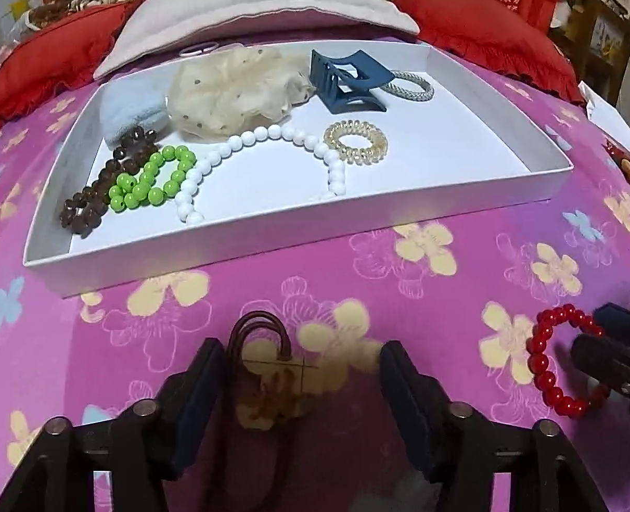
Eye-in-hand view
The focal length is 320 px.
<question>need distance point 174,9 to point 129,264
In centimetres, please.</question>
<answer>36.2</answer>
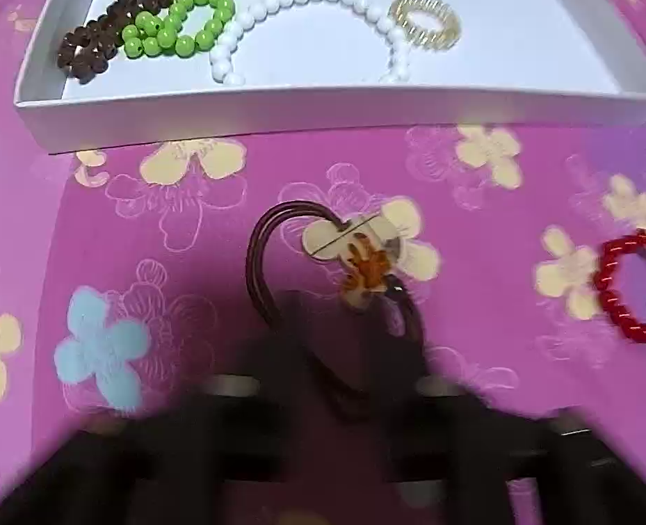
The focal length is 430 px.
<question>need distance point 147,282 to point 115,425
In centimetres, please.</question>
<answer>8.0</answer>
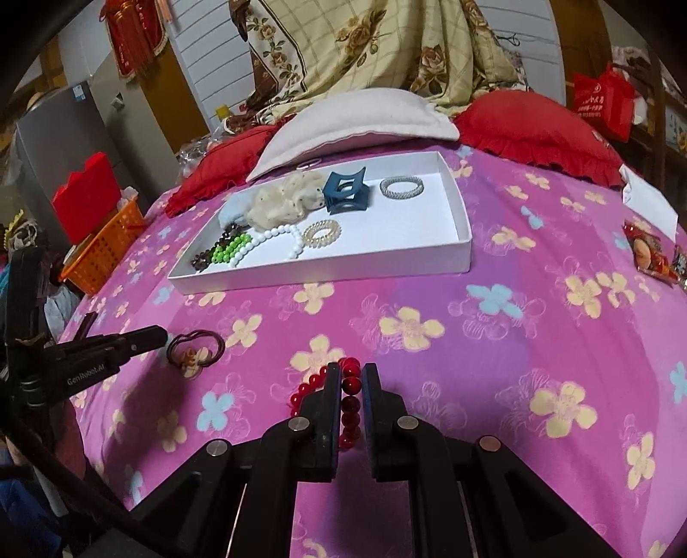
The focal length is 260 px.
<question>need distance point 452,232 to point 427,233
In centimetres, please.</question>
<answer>2.6</answer>
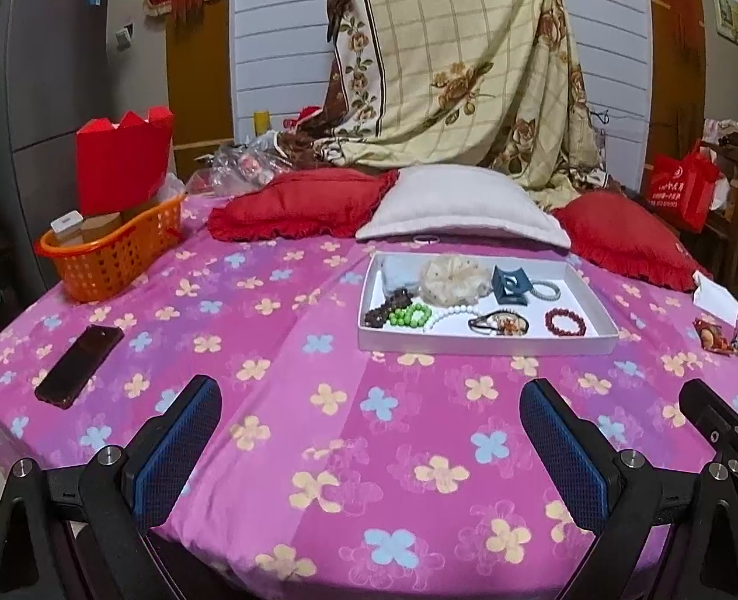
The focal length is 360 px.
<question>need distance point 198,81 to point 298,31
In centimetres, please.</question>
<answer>48.0</answer>
